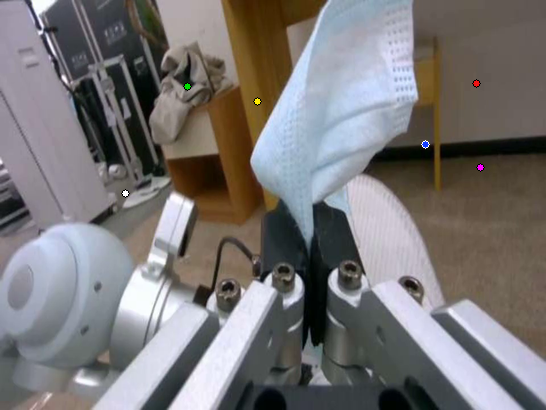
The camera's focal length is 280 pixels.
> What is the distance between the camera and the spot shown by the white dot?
The spot shown by the white dot has a depth from the camera of 2321 millimeters.
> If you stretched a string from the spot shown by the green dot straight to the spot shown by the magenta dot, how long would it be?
Taking depth into account, the spot shown by the green dot and the spot shown by the magenta dot are 1226 millimeters apart.
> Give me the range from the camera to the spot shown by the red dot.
The spot shown by the red dot has a depth from the camera of 1093 millimeters.
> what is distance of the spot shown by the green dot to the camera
The spot shown by the green dot lies at roughly 1158 millimeters from the camera.
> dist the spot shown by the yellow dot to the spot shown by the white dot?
The distance from the spot shown by the yellow dot to the spot shown by the white dot is 1702 millimeters.
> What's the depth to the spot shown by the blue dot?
The spot shown by the blue dot lies at roughly 1262 millimeters from the camera.
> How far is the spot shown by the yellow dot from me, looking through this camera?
The depth of the spot shown by the yellow dot is 1116 millimeters.
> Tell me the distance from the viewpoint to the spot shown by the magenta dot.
The distance from the camera to the spot shown by the magenta dot is 1108 millimeters.
